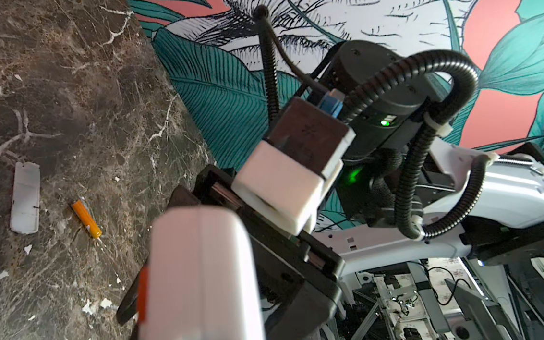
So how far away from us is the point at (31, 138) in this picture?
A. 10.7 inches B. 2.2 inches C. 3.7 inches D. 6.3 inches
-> A. 10.7 inches
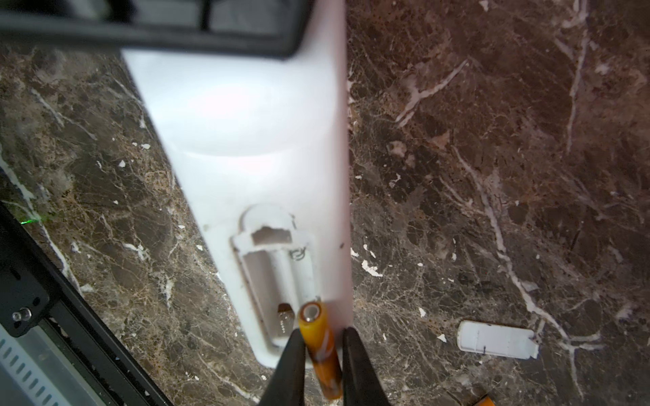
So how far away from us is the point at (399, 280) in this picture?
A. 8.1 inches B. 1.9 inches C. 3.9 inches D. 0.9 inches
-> A. 8.1 inches
